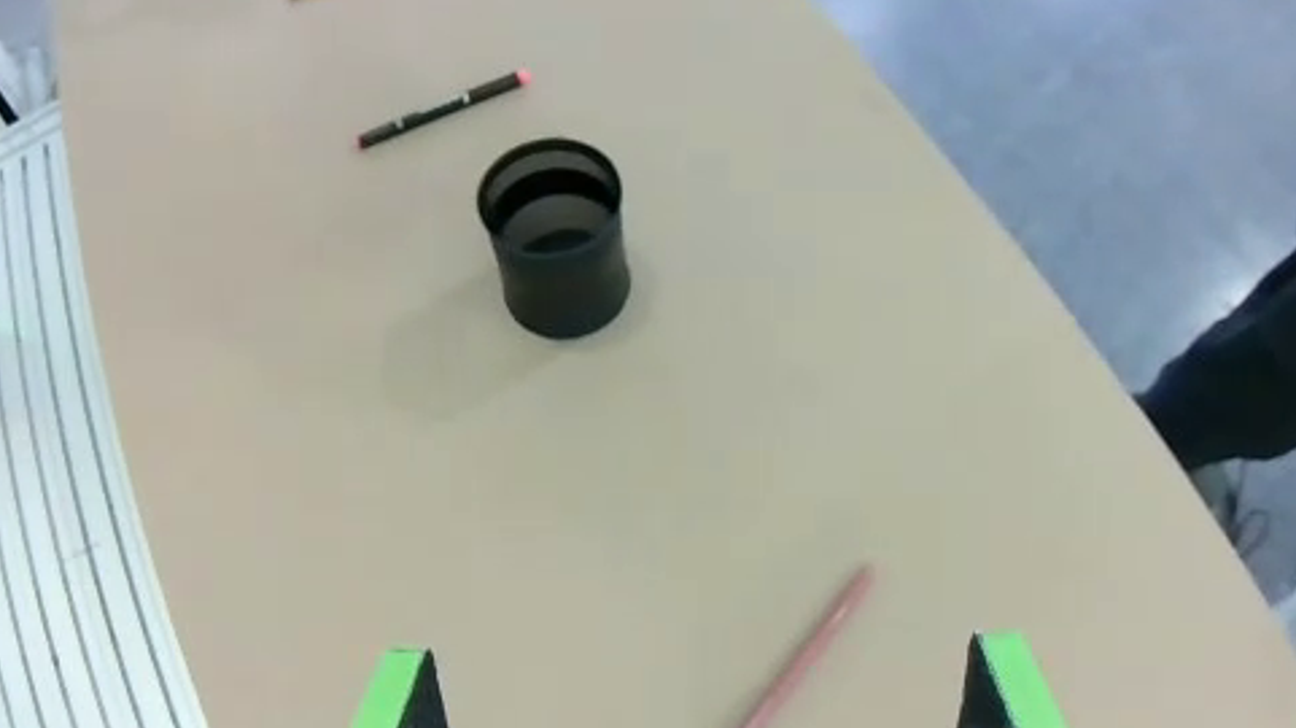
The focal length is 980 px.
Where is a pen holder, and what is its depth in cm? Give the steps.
Location: (553, 190)
Opposite edges: (533, 141), (590, 333)
Size in pixels = sqrt((590 - 533)**2 + (333 - 141)**2) = 200 px
True size ~ 12.2 cm
Distance from the camera = focal length * true size / size in pixels = 980 * 12.2 / 200 = 59.8 cm
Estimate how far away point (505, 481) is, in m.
0.571
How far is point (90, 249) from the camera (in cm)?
63.9
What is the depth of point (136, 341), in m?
0.609
